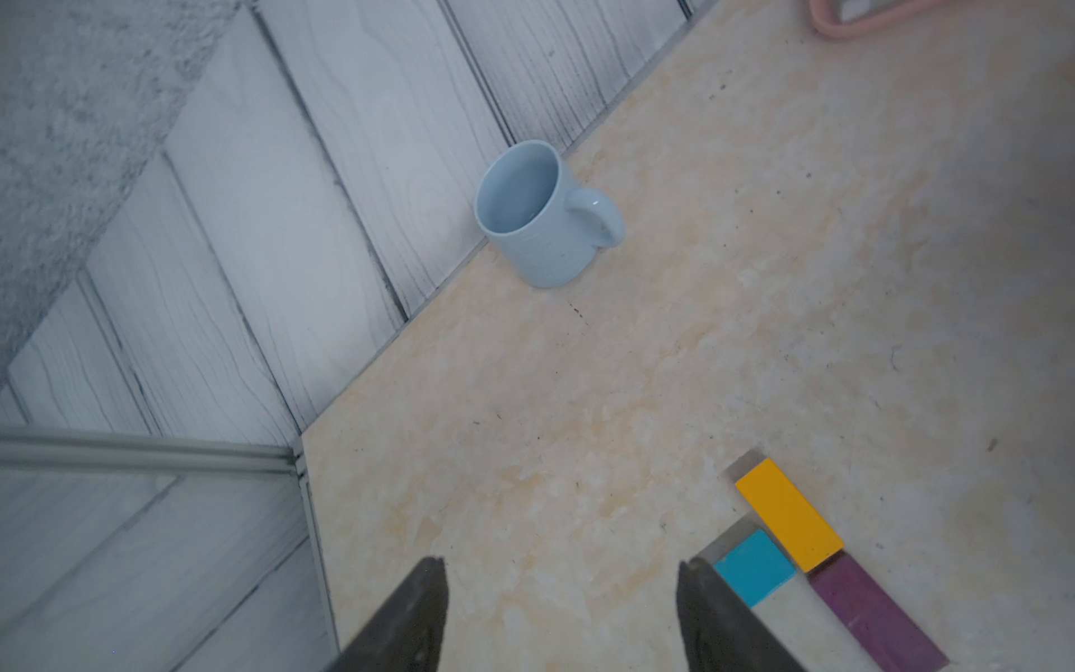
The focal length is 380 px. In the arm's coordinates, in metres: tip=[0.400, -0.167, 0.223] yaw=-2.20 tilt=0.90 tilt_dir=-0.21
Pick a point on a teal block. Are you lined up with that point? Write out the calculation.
Teal block: pixel (753, 567)
Going straight down, the gripper lands at: (681, 516)
Offset right in the image ~ 0.042 m
Offset up in the image ~ -0.026 m
Image right, in the arm's axes = (cos(yaw), sin(yaw)) = (cos(-2.20), sin(-2.20)) = (-0.589, -0.808)
Image up, in the arm's axes = (-sin(yaw), cos(yaw)) = (0.808, -0.589)
Move = offset right * image right + offset up * image up = 0.042 * (-0.589, -0.808) + (-0.026) * (0.808, -0.589) = (-0.046, -0.019) m
Target = tip + move = (0.400, -0.167) + (-0.046, -0.019) = (0.354, -0.186) m
Distance to move = sqrt((-0.046)**2 + (-0.019)**2) = 0.050 m
Lined up (within 0.02 m)? 0.050 >= 0.02, so no
